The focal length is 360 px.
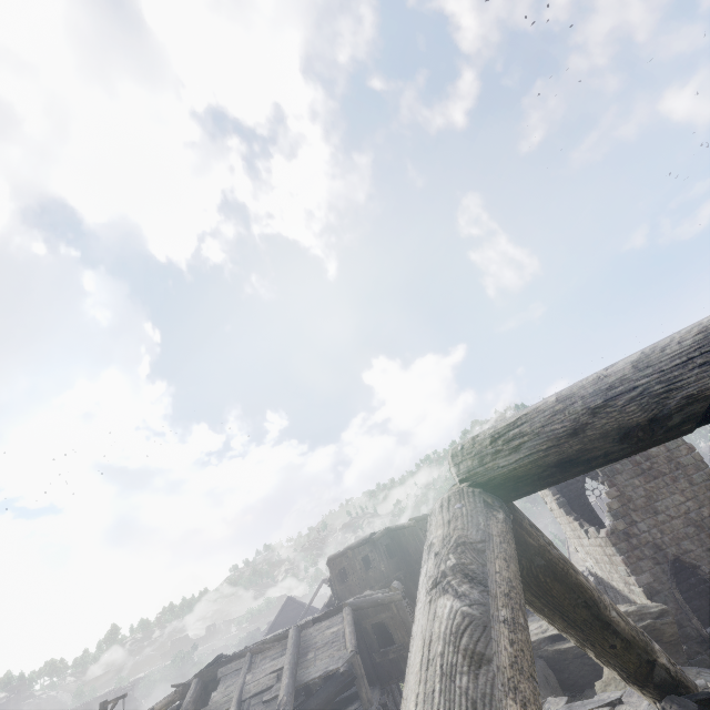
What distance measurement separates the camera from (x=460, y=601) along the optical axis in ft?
4.58

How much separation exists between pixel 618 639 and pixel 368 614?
16009mm

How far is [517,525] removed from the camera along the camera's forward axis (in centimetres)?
216

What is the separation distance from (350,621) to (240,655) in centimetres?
523

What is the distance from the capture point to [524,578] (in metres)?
2.27

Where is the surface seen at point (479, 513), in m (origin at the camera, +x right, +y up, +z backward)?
(0.66, -0.83, -1.87)

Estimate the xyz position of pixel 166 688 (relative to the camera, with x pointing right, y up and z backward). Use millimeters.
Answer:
(-37806, -67026, -71375)

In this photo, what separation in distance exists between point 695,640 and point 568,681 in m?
5.37

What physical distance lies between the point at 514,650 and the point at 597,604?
76.2 inches

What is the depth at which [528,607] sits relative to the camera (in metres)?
2.61

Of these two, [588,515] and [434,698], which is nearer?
[434,698]

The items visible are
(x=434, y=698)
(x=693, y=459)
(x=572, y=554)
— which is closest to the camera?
(x=434, y=698)

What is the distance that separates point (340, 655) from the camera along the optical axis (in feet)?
43.8

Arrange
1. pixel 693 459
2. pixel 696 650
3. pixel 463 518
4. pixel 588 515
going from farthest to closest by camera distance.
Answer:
pixel 588 515, pixel 693 459, pixel 696 650, pixel 463 518

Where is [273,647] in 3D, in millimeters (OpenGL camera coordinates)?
(-3515, -12602, -15305)

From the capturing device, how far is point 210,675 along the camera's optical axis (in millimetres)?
15273

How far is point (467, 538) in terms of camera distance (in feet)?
5.60

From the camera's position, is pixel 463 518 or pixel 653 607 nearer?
pixel 463 518

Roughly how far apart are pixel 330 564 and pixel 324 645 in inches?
516

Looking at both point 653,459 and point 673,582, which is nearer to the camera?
point 673,582

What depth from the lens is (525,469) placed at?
196cm

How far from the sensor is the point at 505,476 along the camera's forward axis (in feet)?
6.59

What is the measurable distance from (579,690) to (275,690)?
38.5ft
